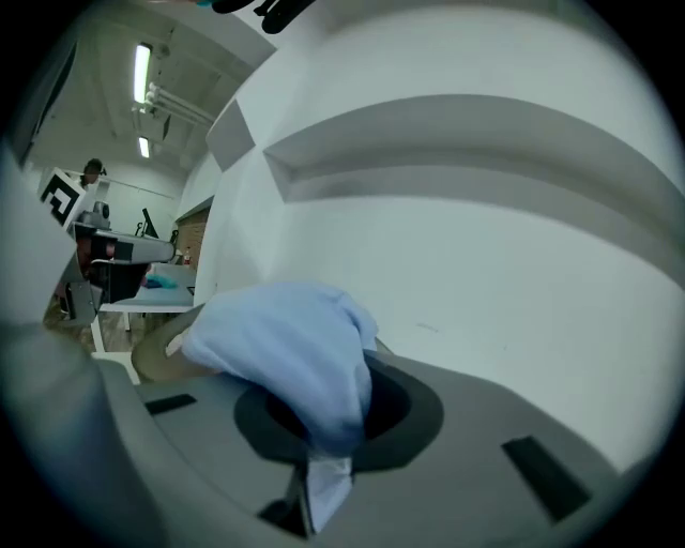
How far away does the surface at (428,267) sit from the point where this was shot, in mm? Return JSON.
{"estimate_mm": 322}
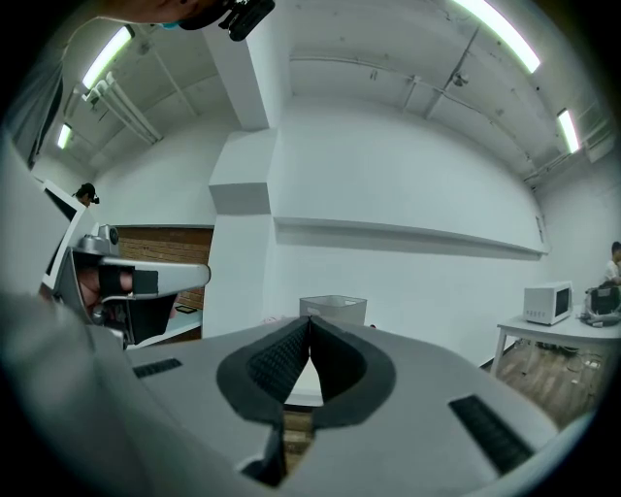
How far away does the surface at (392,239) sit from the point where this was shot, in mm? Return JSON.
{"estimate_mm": 1020}
